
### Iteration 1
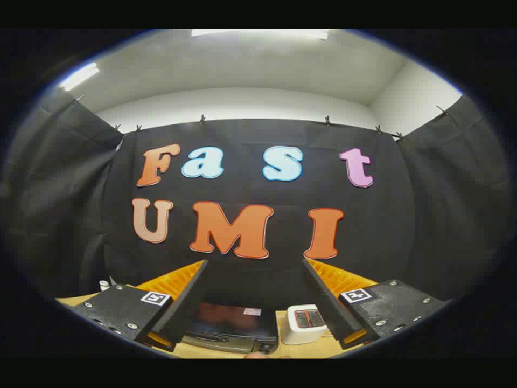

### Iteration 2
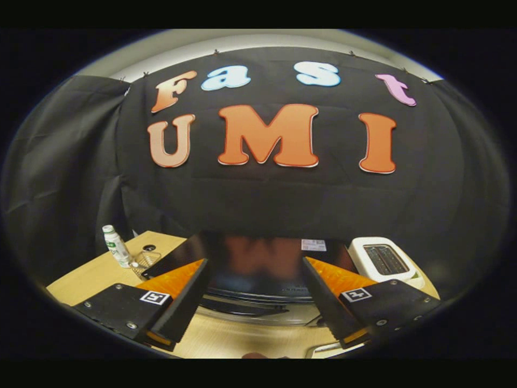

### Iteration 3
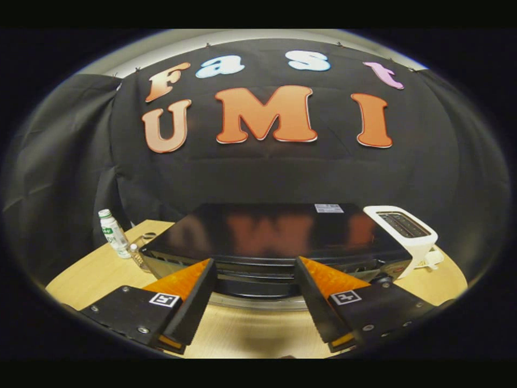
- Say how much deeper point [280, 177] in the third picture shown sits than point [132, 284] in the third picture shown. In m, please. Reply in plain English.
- 0.351 m.
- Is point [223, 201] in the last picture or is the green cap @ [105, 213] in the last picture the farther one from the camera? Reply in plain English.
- It would be point [223, 201] in the last picture.
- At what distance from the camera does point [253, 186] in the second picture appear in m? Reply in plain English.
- About 0.691 m.
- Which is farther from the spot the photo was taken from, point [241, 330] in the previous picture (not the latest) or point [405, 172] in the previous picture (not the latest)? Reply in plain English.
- Point [405, 172] in the previous picture (not the latest) sits farther back.
